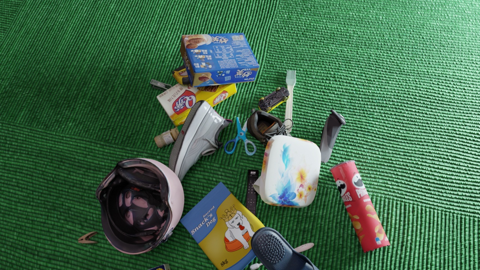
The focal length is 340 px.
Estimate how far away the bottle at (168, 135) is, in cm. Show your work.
Edges: (154, 139), (182, 126)
True size across the view ≈ 9.5 cm
Size in the image = √((182 − 154)² + (139 − 126)²) = 31 px
Distance = focal length × true size ÷ size in the image = 340 × 9.5 ÷ 31 = 104.2 cm
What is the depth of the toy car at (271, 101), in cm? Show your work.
Edges: (259, 108), (288, 90)
True size across the view ≈ 10.6 cm
Size in the image = √((288 − 259)² + (108 − 90)²) = 34 px
Distance = focal length × true size ÷ size in the image = 340 × 10.6 ÷ 34 = 106.0 cm
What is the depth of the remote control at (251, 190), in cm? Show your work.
Edges: (253, 169), (250, 211)
True size across the view ≈ 11.9 cm
Size in the image = √((253 − 250)² + (211 − 169)²) = 42 px
Distance = focal length × true size ÷ size in the image = 340 × 11.9 ÷ 42 = 96.3 cm
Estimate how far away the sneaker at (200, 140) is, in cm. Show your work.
Edges: (214, 110), (179, 180)
True size across the view ≈ 23.0 cm
Size in the image = √((214 − 179)² + (180 − 110)²) = 78 px
Distance = focal length × true size ÷ size in the image = 340 × 23.0 ÷ 78 = 100.3 cm
